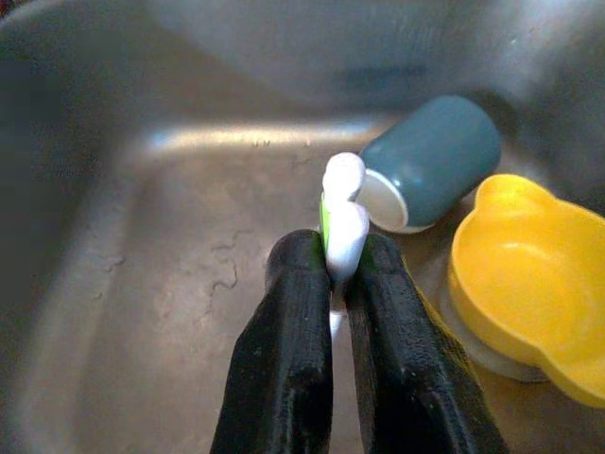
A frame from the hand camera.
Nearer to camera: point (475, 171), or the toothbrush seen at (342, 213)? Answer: the toothbrush seen at (342, 213)
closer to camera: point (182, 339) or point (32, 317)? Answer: point (32, 317)
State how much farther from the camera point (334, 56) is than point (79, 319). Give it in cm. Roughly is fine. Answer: 6 cm
